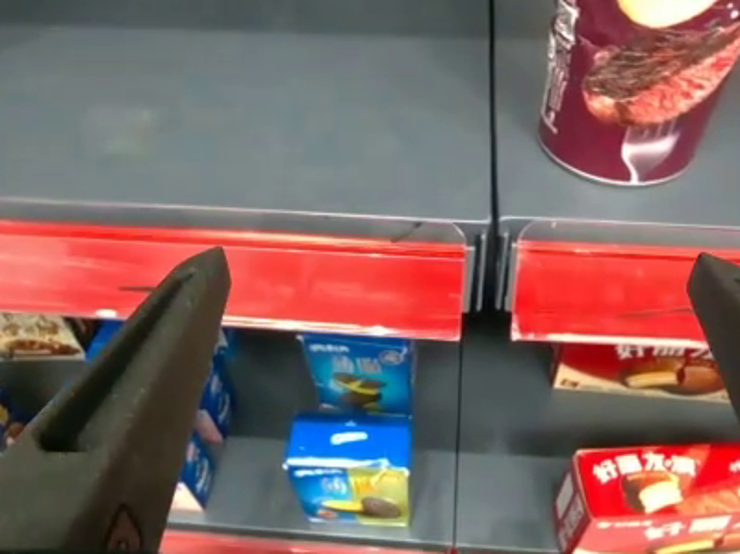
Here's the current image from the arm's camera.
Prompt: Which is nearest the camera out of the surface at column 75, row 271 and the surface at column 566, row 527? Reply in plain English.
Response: The surface at column 75, row 271 is closest.

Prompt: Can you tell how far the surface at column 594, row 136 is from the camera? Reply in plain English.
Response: It's about 8.9 inches away.

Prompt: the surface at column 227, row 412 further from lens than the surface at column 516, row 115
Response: yes

